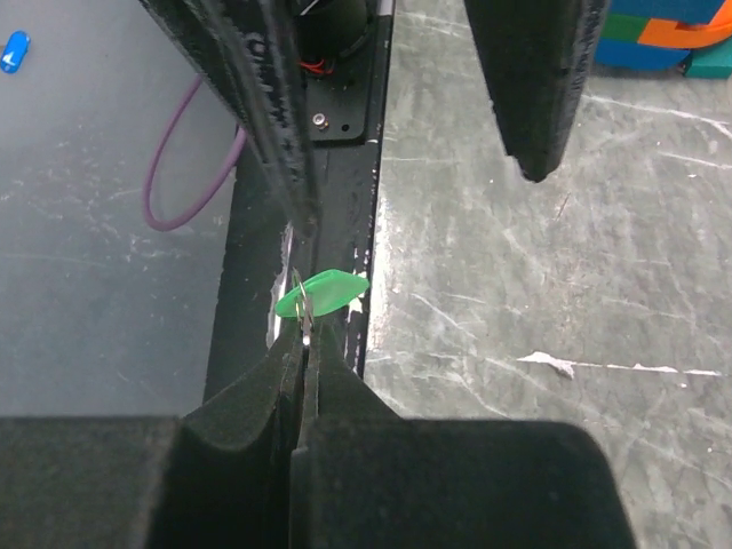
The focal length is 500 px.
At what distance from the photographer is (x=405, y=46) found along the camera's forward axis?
0.403m

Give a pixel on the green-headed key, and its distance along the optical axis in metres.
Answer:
[324, 293], 0.151 metres

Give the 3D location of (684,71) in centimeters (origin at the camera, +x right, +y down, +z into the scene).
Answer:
(21.3, -13.6, 34.6)

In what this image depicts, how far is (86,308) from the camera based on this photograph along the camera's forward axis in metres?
0.410

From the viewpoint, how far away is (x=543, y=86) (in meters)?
0.104

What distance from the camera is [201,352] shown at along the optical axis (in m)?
0.375

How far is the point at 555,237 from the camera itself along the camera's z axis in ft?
1.119

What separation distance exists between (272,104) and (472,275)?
0.922ft

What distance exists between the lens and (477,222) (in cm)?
35.5

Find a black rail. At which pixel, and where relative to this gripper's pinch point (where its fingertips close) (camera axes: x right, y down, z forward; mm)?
(339,172), offset (-4, -98, 239)

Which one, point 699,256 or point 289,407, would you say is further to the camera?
point 699,256

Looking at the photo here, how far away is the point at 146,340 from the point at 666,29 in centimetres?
42.0

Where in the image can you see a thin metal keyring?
(303, 319)

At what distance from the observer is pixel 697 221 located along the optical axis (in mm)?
325

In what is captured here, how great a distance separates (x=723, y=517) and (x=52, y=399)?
0.474 meters

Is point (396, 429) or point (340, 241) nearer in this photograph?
point (396, 429)

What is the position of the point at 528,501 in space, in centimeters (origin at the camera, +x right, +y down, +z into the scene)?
(1.0, 1.4, 3.1)

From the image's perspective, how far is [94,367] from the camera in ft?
1.293

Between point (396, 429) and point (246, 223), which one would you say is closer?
point (396, 429)

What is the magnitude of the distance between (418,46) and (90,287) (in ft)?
1.121
